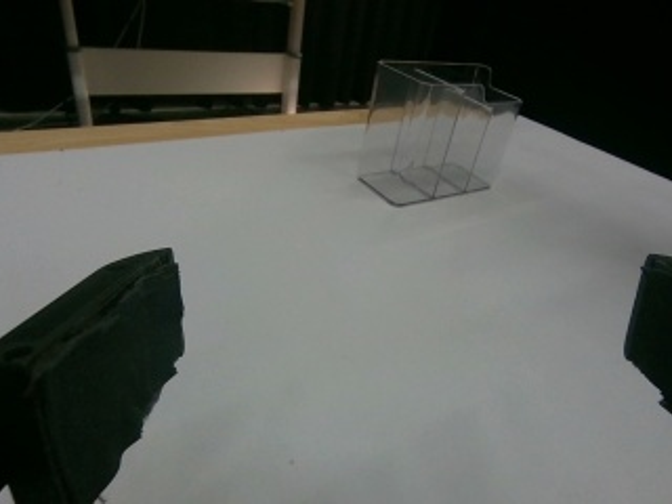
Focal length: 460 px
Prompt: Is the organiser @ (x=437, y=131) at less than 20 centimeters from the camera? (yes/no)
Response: no

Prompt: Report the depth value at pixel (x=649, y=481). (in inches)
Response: Roughly 7.7 inches.

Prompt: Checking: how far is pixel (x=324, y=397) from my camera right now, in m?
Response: About 0.210 meters.

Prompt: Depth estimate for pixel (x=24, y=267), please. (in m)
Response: Maybe 0.254 meters.

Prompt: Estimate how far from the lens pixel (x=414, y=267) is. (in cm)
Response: That's 30.8 centimeters.

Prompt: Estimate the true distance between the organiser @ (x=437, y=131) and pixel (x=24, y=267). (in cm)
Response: Close to 28.5 centimeters.

